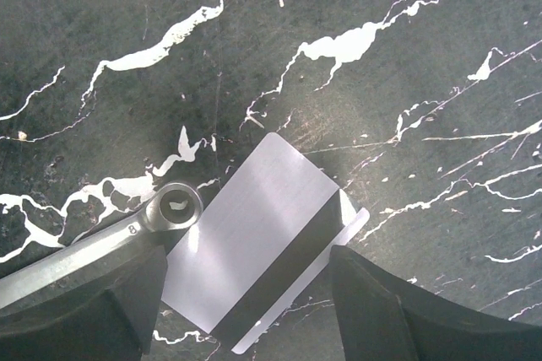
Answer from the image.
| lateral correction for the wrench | Left by 0.031 m. |
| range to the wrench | 0.149 m. |
